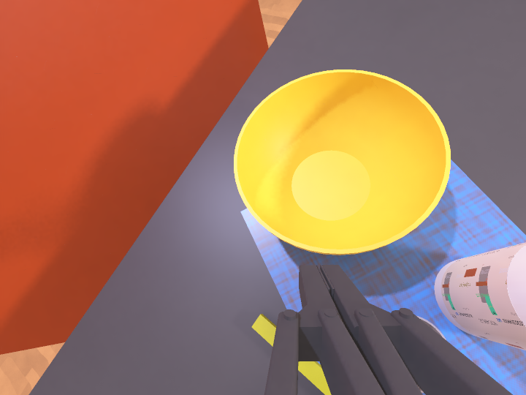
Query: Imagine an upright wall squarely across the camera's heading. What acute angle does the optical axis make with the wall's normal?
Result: 66°
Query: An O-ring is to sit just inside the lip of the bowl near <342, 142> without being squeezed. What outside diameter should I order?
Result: 7 inches
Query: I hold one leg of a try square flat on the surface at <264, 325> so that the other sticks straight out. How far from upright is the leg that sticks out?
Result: 1°
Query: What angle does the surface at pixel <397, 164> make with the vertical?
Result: 39°
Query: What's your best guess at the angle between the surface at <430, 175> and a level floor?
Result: 75°
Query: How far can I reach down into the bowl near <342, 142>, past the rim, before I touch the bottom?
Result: 3 inches
